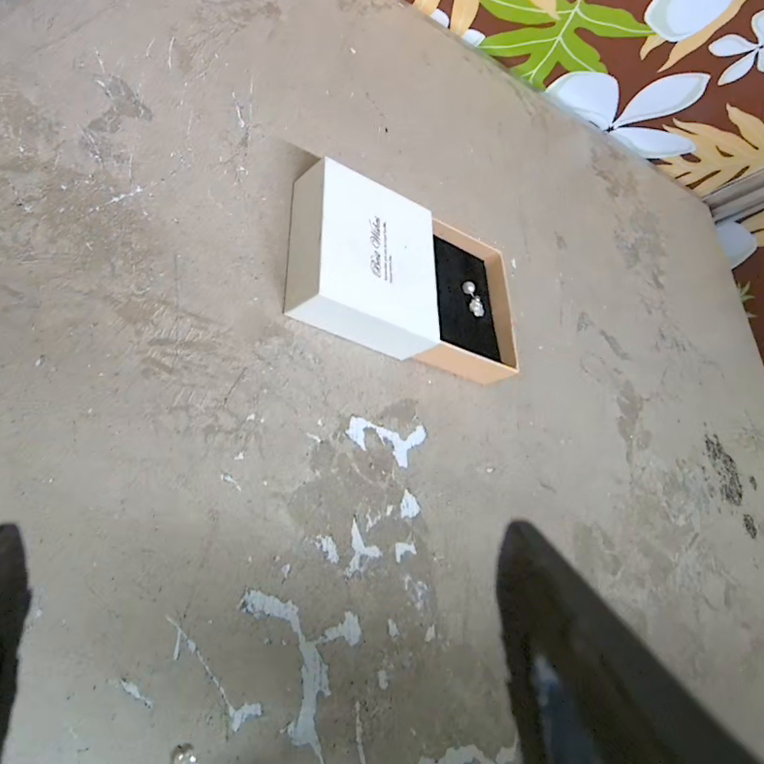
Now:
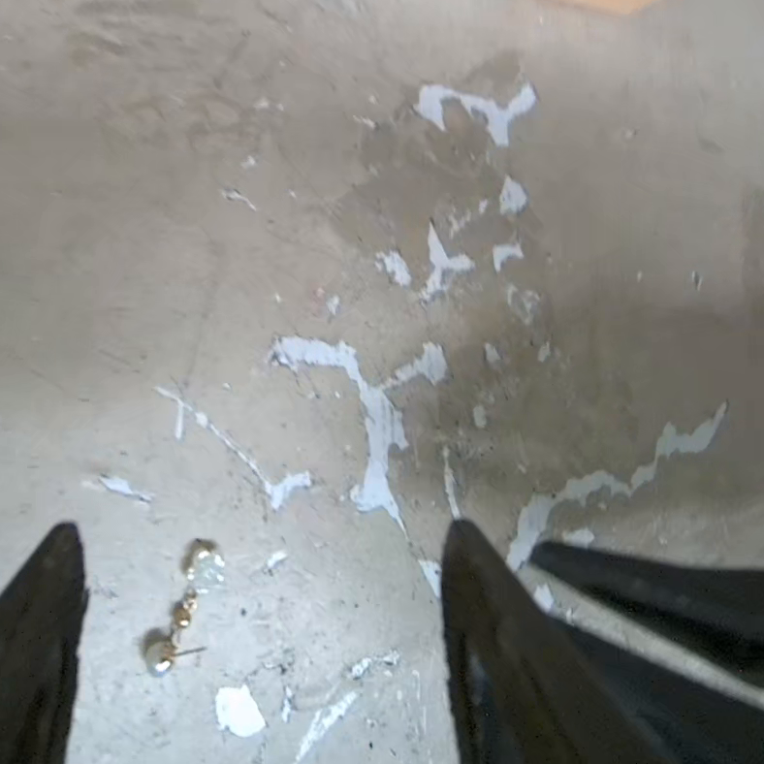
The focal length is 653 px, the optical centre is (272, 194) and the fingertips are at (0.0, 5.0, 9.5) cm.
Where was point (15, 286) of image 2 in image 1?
[88, 523]
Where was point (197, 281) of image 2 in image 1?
[199, 538]
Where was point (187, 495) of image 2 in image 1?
[176, 707]
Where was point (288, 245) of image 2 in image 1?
[259, 520]
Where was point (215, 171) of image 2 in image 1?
[218, 459]
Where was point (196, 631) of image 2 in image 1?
out of view
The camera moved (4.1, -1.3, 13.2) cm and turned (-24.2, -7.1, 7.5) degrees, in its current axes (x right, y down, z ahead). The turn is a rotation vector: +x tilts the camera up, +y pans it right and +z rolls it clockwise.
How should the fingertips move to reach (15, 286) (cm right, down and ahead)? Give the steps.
In image 1: (88, 523)
Lens distortion: small
Without the rotation = (88, 523) rotated by (24.2, 7.1, -7.5) degrees = (210, 233)
Parallax in x = 210 - 15 = 195 px
Pixels from centre = 210 - 272 = -62 px
Depth = (focal length * move right - pixels from centre * move ahead) / parallax = (653 * 4.1 - (-62) * 13.2) / 195 = (2677.3 - (-818.4)) / 195 = 3495.7 / 195 = 17.9 cm
Right of the camera = (x - centre x) * depth / focal length = (15 - 272) * 17.9 / 653 = -7.0 cm
Down from the camera = (y - centre y) * depth / focal length = (286 - 194) * 17.9 / 653 = 2.5 cm
Offset = (right, down, depth) - fingertips = (-7.0, 2.5, 17.9) - (0.0, 5.0, 9.5) = (-7.0, -2.5, 8.4) cm
Would the fingertips close on that exact spot? no
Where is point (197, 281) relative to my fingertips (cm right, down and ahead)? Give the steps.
In image 1: (199, 538)
Lens distortion: small
Without the rotation = (199, 538) rotated by (24.2, 7.1, -7.5) degrees = (308, 235)
Parallax in x = 308 - 197 = 111 px
Pixels from centre = 308 - 272 = 36 px
Depth = (focal length * move right - pixels from centre * move ahead) / parallax = (653 * 4.1 - 36 * 13.2) / 111 = (2677.3 - 475.2) / 111 = 2202.1 / 111 = 19.8 cm
Right of the camera = (x - centre x) * depth / focal length = (197 - 272) * 19.8 / 653 = -2.3 cm
Down from the camera = (y - centre y) * depth / focal length = (281 - 194) * 19.8 / 653 = 2.6 cm
Offset = (right, down, depth) - fingertips = (-2.3, 2.6, 19.8) - (0.0, 5.0, 9.5) = (-2.3, -2.4, 10.3) cm
Would the fingertips close on that exact spot? no
